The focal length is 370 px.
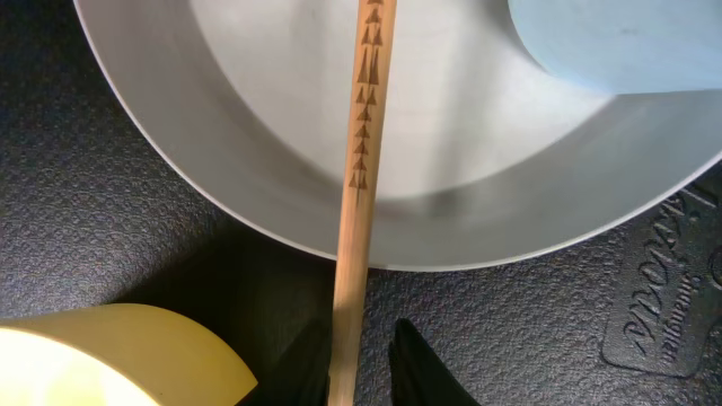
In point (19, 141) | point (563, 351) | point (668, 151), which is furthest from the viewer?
point (19, 141)

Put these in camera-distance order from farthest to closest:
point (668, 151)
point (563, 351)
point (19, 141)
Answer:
point (19, 141), point (563, 351), point (668, 151)

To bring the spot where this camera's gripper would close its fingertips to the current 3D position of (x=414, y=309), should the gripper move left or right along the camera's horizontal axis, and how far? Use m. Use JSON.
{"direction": "right", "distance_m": 0.018}

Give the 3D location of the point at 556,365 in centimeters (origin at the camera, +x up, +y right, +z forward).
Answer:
(-5.1, 6.1, 11.2)

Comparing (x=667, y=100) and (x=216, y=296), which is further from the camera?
(x=216, y=296)

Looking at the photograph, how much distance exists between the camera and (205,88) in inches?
4.41

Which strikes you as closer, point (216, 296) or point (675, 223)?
point (675, 223)

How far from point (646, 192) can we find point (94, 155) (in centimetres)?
16.7

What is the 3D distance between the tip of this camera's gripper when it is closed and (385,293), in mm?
25

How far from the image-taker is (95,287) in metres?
0.133

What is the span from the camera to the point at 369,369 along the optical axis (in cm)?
12.1

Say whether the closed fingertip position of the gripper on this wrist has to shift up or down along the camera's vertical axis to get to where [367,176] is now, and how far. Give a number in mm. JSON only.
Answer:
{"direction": "up", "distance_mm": 40}

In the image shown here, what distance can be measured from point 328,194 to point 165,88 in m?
0.057

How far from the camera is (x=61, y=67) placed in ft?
0.415

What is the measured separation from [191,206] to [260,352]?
0.181 ft

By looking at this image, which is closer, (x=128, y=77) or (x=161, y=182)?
(x=128, y=77)

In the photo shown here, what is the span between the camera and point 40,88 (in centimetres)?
12.8

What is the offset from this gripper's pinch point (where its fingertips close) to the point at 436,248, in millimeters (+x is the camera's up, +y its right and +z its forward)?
(22, 21, 5)

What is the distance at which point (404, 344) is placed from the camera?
77mm

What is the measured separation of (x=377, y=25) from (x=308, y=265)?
0.077m

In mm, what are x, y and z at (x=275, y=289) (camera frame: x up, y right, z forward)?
(-29, -27, 123)

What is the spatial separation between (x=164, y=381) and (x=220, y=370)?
0.024 metres

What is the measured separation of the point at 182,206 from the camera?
12.5cm

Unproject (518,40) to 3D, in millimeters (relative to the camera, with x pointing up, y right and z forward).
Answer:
(46, 45, 103)

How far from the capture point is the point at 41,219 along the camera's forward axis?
0.133 m

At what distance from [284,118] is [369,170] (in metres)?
0.051

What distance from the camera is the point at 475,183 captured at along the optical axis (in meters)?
0.107
